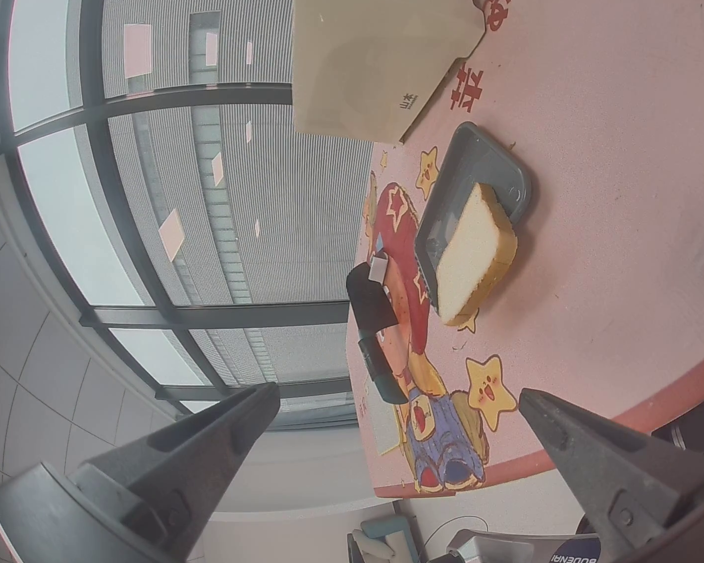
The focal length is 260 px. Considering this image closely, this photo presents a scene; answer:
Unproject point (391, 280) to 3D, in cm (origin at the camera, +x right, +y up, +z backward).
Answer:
(6.5, 0.1, -42.5)

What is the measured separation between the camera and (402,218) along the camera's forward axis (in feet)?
1.196

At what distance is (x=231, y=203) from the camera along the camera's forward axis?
4.459ft

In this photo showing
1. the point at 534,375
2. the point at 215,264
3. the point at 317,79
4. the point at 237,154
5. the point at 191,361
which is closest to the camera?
the point at 534,375

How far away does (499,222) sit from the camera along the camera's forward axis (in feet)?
0.428

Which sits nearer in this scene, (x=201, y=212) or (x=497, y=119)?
(x=497, y=119)

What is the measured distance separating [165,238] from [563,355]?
6.171 feet

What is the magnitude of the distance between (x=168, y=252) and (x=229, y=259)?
0.417m

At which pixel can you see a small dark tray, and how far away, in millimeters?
[495,163], 153 millimeters

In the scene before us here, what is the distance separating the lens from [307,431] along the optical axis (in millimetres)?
3445

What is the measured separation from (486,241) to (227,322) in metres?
2.025

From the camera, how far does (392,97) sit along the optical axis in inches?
9.37

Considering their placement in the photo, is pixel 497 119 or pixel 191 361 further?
pixel 191 361

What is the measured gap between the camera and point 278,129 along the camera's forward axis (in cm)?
110.3

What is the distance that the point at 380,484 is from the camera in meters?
0.615

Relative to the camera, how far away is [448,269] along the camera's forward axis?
0.200 m

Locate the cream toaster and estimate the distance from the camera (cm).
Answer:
(375, 62), 19.2 cm

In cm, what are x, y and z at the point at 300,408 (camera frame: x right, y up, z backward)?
(-76.4, -178.5, -347.5)

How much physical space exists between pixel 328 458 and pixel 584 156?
4.050 m
